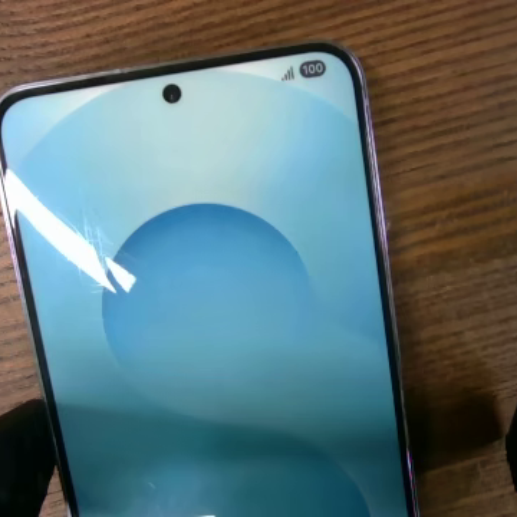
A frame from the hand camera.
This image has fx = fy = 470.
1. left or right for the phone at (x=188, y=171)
left
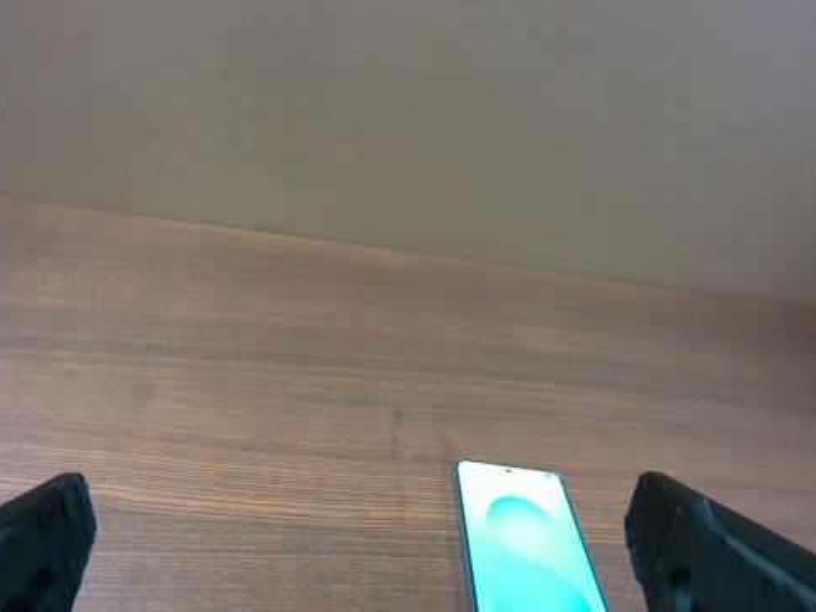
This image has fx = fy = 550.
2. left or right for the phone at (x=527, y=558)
right
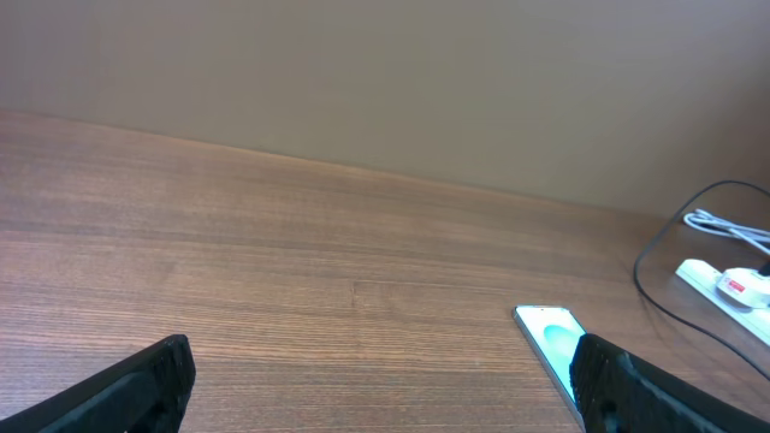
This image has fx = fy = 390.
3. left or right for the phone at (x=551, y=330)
right
